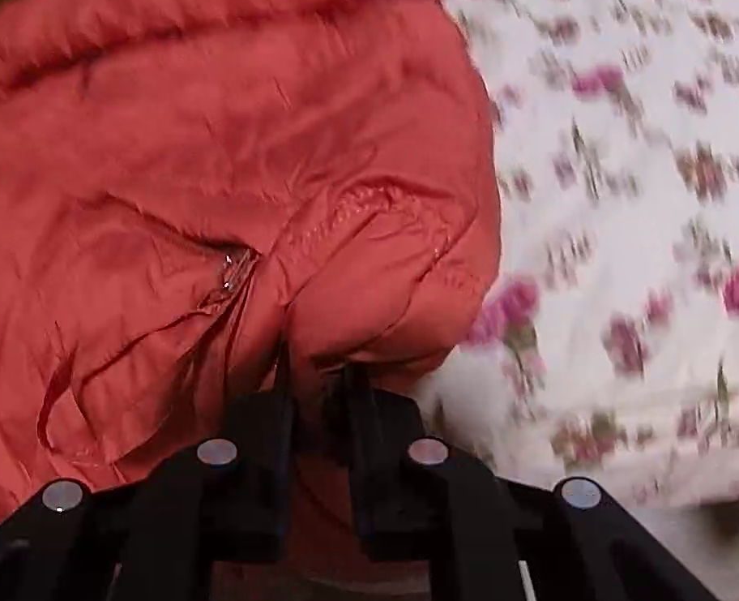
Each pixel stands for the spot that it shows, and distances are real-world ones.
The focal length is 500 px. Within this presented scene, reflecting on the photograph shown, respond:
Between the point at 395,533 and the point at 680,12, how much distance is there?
0.32 meters

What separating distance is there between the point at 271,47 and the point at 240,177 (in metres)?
0.11

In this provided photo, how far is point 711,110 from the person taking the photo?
7.47 inches

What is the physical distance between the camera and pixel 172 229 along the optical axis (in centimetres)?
18.3

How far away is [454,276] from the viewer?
0.13m

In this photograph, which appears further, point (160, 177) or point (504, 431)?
point (160, 177)

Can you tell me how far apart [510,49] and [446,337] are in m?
0.19

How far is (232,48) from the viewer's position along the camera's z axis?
264mm

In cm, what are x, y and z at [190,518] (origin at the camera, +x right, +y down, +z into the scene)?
(-2.4, 3.2, 6.3)

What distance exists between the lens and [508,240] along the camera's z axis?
0.616 feet

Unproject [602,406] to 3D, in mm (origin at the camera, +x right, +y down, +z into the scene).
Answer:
(77, 37, 150)

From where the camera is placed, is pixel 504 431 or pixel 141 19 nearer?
pixel 504 431

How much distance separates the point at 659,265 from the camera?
167 millimetres

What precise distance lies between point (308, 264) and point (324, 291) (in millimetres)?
13

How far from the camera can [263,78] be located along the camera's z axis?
0.812 feet

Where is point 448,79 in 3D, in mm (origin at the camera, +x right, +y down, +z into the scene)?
(36, -94, 199)

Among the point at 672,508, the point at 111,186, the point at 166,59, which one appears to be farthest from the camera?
the point at 166,59

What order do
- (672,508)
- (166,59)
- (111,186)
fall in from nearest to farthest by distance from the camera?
1. (672,508)
2. (111,186)
3. (166,59)

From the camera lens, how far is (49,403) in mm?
151

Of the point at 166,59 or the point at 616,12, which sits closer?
the point at 616,12

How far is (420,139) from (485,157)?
26 millimetres

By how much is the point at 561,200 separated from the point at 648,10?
0.16 metres

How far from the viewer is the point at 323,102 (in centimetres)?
21.5
